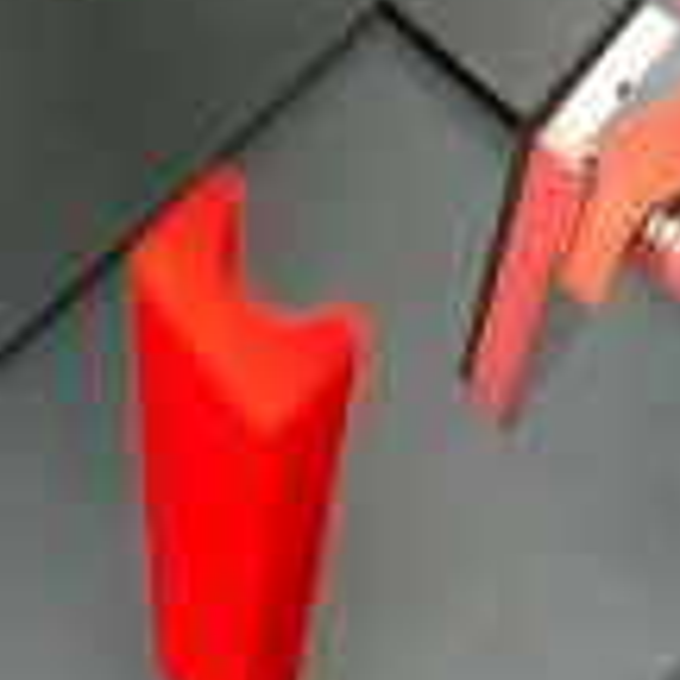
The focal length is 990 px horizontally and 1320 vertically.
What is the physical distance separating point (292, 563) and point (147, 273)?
0.06 meters

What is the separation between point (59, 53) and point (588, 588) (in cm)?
22.0

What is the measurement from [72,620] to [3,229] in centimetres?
10.1

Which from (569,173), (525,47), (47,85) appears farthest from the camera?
(525,47)

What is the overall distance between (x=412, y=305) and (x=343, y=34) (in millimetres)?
100

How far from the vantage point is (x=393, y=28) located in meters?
0.43

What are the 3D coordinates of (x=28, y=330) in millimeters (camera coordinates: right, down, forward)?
(-110, -2, 337)

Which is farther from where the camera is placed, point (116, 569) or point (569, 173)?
point (116, 569)

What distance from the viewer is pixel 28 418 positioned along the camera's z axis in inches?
12.73

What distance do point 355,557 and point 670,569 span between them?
0.10 meters

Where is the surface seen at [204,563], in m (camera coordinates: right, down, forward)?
(-0.030, 0.037, 0.215)

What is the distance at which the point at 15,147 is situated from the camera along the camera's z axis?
1.057ft

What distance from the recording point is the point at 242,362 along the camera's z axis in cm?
16.6

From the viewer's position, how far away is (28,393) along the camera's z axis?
12.88 inches

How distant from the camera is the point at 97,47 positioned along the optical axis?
0.34 m

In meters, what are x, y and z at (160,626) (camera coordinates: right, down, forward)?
(-0.050, 0.059, 0.268)

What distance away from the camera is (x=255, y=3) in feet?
1.25

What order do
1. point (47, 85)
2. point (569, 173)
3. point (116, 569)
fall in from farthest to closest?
point (47, 85) → point (116, 569) → point (569, 173)

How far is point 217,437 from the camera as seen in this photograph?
0.18 m

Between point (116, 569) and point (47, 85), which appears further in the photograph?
point (47, 85)

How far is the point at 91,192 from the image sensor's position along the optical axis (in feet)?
1.12

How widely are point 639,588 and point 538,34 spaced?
16.6 cm
